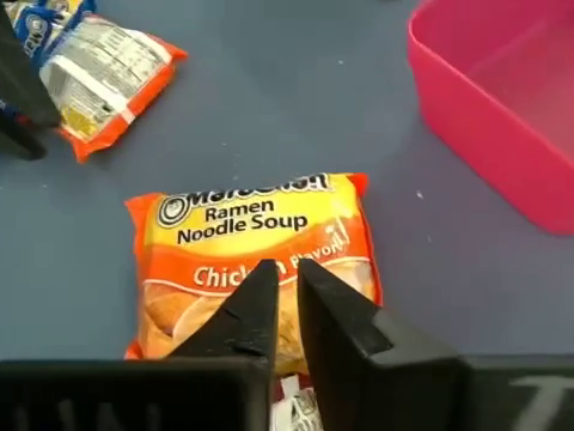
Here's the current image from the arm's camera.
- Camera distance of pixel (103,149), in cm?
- 30.1 centimetres
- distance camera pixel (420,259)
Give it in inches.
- 8.2 inches
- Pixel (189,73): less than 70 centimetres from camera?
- Yes
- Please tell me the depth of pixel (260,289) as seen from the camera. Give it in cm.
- 8.4 centimetres
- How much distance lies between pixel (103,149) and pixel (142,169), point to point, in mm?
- 49 millimetres
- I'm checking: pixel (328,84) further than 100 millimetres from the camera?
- Yes
